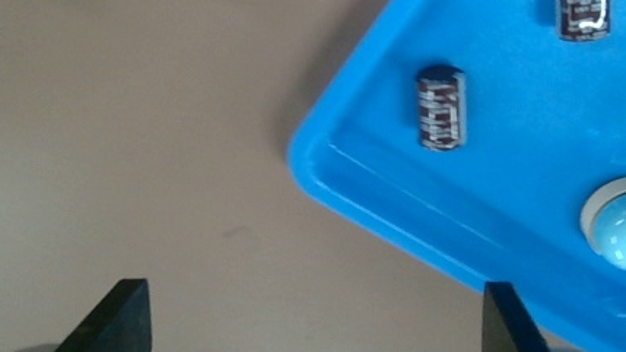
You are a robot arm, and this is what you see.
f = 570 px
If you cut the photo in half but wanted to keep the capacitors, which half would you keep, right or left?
Right
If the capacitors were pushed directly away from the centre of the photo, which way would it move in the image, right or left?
Right
